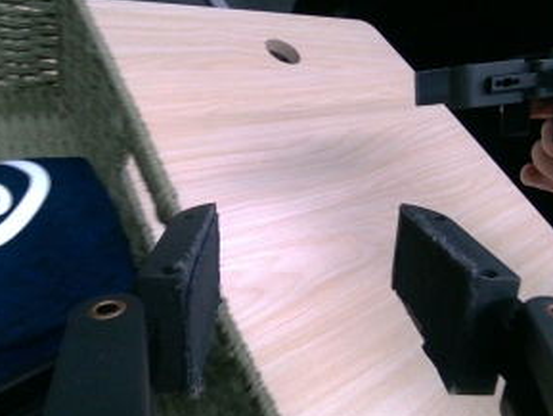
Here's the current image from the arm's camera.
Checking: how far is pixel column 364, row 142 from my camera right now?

19.4 inches

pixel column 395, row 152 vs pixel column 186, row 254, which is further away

pixel column 395, row 152

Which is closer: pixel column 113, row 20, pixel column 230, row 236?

pixel column 230, row 236

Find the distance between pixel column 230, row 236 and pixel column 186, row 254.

10.2 inches

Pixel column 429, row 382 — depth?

13.2 inches

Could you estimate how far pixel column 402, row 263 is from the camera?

4.0 inches

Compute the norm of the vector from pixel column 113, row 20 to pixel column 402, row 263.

17.4 inches

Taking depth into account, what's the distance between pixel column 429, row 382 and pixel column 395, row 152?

10.7 inches

